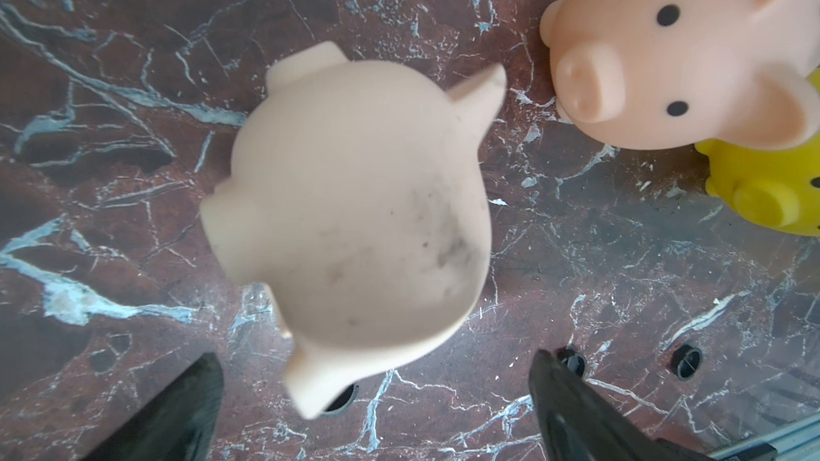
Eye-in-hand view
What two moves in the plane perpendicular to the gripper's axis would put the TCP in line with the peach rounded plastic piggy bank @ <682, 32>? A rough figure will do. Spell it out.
twelve centimetres to the right and eight centimetres up
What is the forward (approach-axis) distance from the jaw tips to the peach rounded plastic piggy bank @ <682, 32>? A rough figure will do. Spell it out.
seven centimetres
